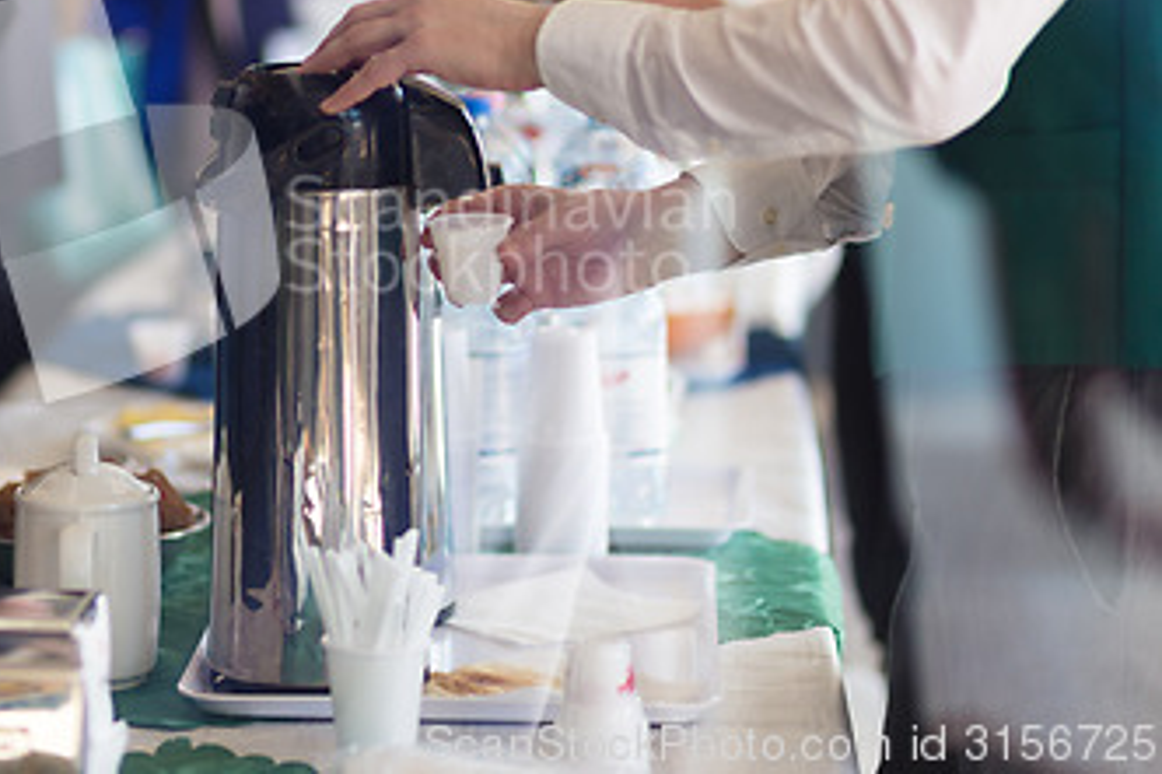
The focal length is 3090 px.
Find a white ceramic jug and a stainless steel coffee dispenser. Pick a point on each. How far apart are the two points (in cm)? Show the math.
White ceramic jug: pixel (96, 548), depth ≈ 186.7 cm
Stainless steel coffee dispenser: pixel (323, 355), depth ≈ 185.5 cm
Offset in the image plane ≈ 18.0 cm
Depth offset = 186.7 - 185.5 = 1.2 cm
Distance = √(offset in the image plane² + depth offset²) = √(18.0² + 1.2²) = 18.0 cm
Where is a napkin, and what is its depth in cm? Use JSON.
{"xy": [565, 593], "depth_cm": 206.3}
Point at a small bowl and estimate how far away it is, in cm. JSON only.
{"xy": [5, 548], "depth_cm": 202.1}
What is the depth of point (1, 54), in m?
2.981
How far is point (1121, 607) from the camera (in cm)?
204.6
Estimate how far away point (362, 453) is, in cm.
186.3
